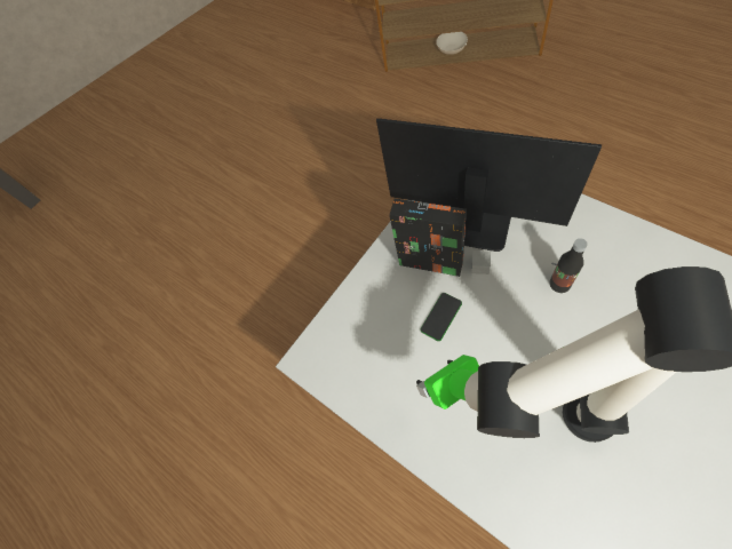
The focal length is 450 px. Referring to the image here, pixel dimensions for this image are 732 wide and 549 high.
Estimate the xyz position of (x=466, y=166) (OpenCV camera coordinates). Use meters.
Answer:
(0.268, -0.289, 1.205)

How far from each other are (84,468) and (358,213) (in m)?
1.67

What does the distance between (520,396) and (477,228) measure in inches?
31.30

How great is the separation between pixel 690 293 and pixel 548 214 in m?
0.78

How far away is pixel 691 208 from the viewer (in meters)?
2.01

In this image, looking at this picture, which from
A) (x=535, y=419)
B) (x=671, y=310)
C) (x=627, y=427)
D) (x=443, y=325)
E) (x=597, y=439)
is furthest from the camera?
(x=443, y=325)

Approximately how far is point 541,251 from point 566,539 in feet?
2.49

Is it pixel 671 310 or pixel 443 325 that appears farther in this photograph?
pixel 443 325

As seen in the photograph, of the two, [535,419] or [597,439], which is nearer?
[535,419]

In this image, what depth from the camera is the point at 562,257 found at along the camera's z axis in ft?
3.89

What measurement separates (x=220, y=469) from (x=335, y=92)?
212.4cm

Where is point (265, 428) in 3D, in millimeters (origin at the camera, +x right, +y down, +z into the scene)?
(-417, 640, 1877)

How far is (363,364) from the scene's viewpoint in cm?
129.8

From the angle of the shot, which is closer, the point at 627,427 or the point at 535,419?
the point at 535,419

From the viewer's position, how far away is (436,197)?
1.37 meters

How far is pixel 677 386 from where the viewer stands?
1141mm

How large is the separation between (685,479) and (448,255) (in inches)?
30.30

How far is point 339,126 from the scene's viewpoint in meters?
2.58

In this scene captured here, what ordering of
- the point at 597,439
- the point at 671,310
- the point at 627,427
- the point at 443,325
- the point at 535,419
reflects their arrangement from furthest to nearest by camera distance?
1. the point at 443,325
2. the point at 597,439
3. the point at 627,427
4. the point at 535,419
5. the point at 671,310

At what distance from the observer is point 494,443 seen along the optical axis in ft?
3.77

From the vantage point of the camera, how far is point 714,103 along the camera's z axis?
223.9 cm

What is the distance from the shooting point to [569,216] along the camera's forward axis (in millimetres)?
1258

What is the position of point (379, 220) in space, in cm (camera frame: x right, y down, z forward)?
(6.6, -27.1, 224.9)
